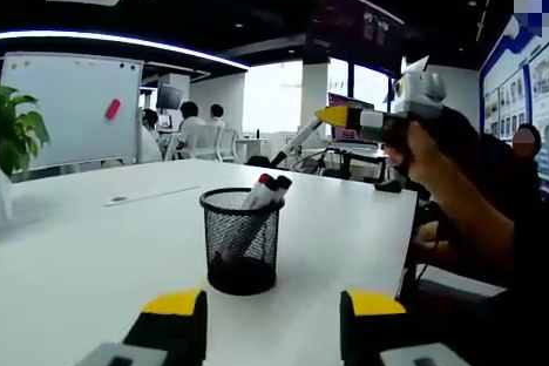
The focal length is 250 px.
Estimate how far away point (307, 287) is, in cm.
26.5
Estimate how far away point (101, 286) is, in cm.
22.2
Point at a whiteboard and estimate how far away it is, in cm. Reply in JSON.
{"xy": [75, 88], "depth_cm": 94.1}
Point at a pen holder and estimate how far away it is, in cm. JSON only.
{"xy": [242, 235], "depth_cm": 23.2}
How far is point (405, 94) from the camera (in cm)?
29.5
